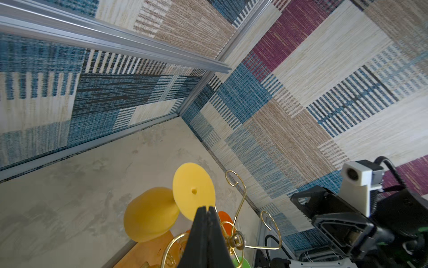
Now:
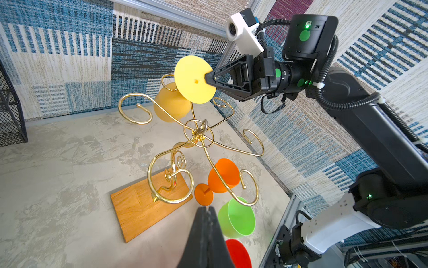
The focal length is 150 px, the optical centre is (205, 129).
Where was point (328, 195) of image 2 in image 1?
[288, 213]
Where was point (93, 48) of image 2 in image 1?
[48, 88]
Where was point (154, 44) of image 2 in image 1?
[134, 75]
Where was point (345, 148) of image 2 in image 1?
[305, 178]
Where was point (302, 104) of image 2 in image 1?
[274, 139]
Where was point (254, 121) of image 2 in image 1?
[229, 146]
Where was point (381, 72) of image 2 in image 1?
[336, 124]
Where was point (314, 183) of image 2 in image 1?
[279, 203]
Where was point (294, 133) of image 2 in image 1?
[266, 162]
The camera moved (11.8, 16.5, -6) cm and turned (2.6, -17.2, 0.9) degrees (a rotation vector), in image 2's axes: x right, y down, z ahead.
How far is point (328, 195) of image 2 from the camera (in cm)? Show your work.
Match in image 1: (288, 213)
Lens distortion: small, but non-square pixels can throw off triangulation
Depth ≈ 67.5 cm
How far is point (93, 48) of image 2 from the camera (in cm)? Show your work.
Match in image 1: (48, 88)
Lens distortion: small, but non-square pixels can throw off triangulation
Depth ≈ 44.1 cm
